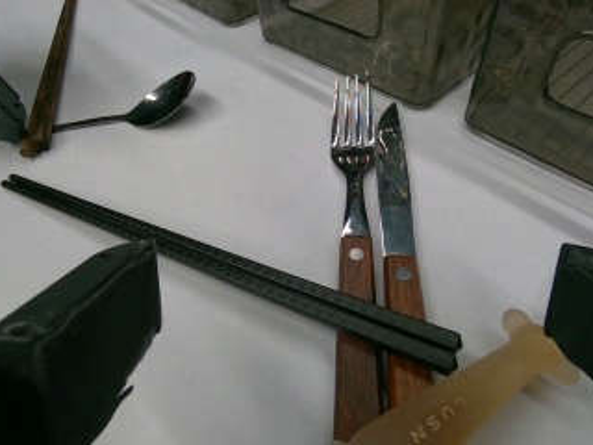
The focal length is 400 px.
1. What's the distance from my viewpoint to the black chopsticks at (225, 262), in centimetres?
16.3 centimetres.
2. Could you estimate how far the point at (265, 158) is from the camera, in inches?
8.5 inches.
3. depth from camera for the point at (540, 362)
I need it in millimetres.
119 millimetres.
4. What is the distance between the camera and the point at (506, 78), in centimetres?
17.9 centimetres.
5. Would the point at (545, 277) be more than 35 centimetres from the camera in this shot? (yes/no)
No.
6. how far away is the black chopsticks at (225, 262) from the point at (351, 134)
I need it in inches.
4.0 inches.
